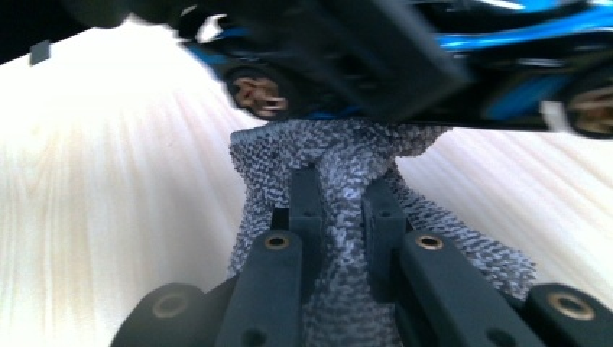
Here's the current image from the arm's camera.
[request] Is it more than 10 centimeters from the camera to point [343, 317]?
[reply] No
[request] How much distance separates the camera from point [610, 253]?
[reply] 13.8 centimeters
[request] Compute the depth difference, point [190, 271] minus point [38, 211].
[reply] -4.5 centimeters
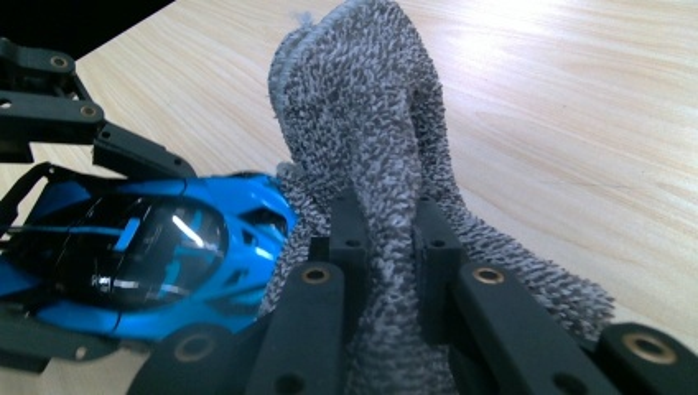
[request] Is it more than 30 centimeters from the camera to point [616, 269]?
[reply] No
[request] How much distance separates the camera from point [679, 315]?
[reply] 14.2 centimeters
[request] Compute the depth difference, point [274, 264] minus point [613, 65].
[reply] -12.7 centimeters
